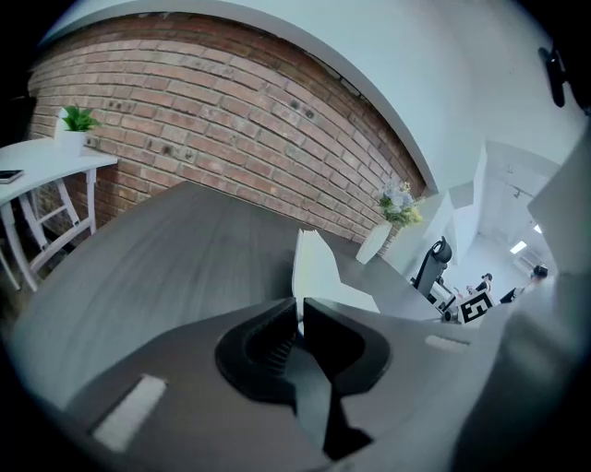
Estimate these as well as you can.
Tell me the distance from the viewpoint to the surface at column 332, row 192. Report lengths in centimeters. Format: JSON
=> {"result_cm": 65.7}
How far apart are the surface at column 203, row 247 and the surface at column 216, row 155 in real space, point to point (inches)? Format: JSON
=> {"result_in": 15.9}
